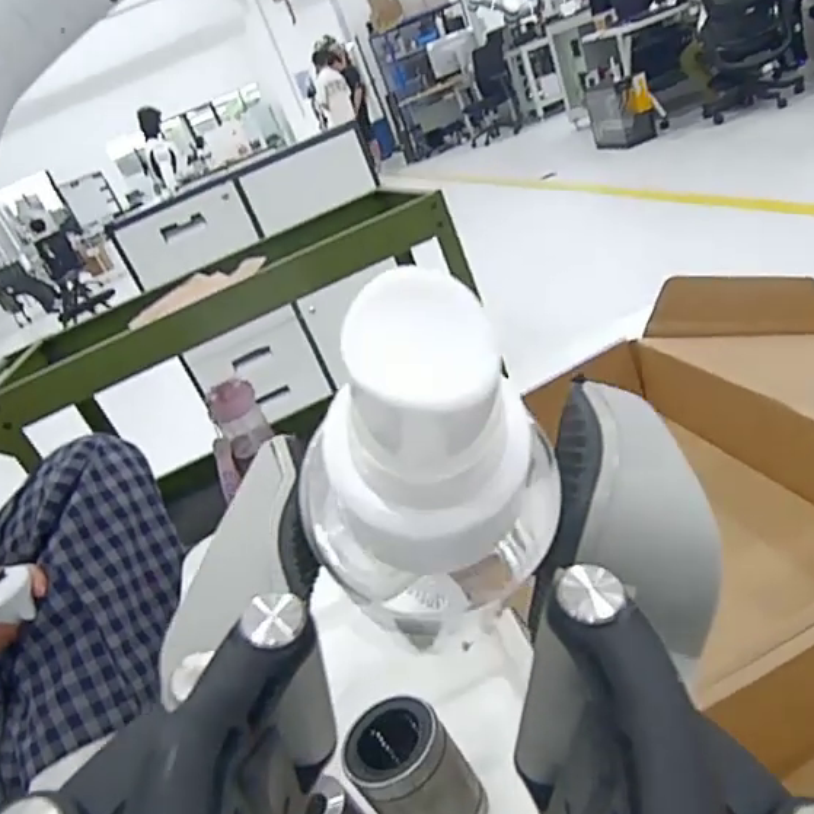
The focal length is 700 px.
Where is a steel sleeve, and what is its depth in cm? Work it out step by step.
Position in the image: (421, 772)
Edge pixels: (375, 811), (458, 747)
Apparent span = √((458 - 375)² + (811 - 747)²) = 105 px
True span ≈ 4.8 cm
Depth = focal length × true span / apparent span = 700 × 4.8 / 105 = 32.0 cm
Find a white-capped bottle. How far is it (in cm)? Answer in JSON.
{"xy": [421, 388], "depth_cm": 8.1}
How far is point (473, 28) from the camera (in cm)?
598.2
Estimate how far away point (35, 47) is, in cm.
55.4
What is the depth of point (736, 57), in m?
4.122
